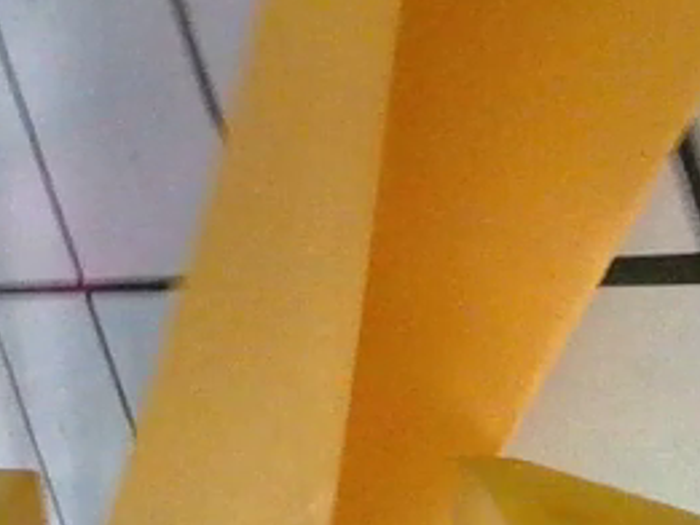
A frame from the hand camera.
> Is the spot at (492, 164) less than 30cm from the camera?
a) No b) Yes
b) Yes
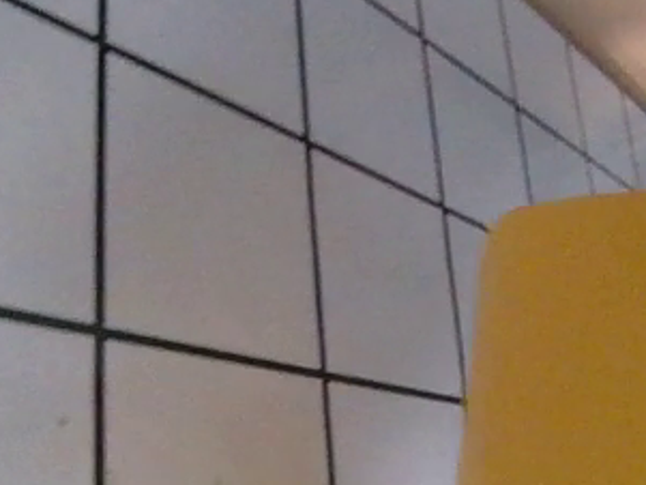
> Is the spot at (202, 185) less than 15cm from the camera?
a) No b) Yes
a) No
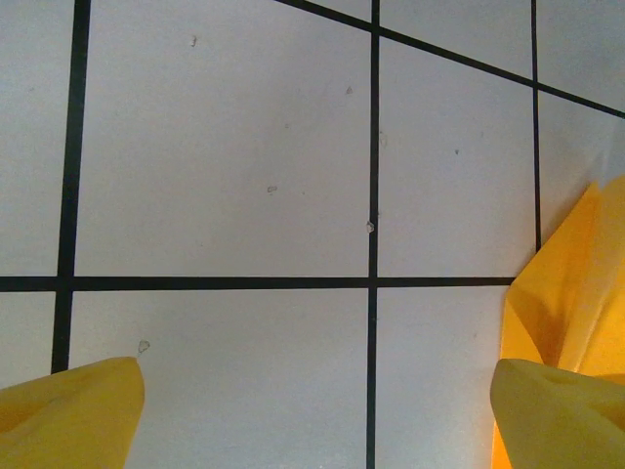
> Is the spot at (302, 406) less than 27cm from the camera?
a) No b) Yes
b) Yes
